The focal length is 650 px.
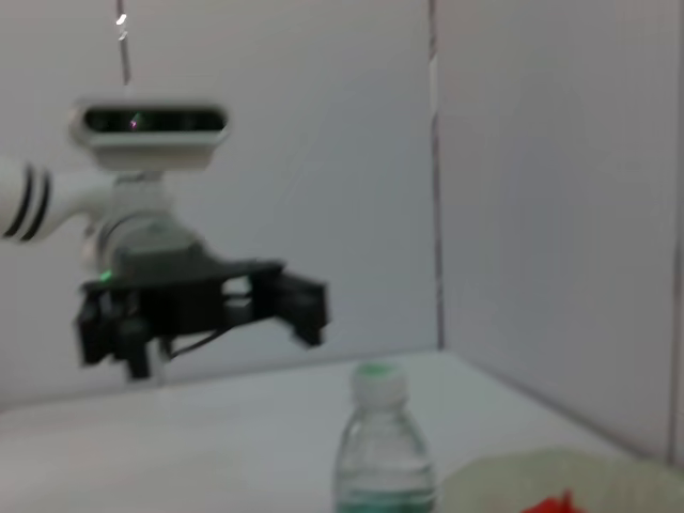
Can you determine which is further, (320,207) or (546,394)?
(320,207)

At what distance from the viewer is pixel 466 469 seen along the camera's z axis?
0.491 metres

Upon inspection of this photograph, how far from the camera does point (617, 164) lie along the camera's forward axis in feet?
2.013

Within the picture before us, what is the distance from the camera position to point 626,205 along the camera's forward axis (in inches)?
23.95

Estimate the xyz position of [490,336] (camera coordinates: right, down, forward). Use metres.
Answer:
(0.184, 0.102, 0.845)

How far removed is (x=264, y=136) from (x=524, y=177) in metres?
0.328

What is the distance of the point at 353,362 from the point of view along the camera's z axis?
0.910 m

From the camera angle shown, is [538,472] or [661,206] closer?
[538,472]

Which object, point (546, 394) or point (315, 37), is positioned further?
point (315, 37)

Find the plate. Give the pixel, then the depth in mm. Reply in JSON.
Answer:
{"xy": [555, 478], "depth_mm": 506}

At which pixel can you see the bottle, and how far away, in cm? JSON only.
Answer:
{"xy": [376, 450], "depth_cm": 36.4}

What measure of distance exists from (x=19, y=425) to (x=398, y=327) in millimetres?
493

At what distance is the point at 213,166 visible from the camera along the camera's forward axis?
0.818 metres

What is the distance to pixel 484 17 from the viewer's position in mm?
777

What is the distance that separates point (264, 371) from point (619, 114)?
0.542 metres

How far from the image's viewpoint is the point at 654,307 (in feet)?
1.946

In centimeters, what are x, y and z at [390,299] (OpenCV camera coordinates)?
(5.9, 6.0, 92.7)

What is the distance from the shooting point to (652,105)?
569 millimetres

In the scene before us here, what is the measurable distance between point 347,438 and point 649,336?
1.176 feet
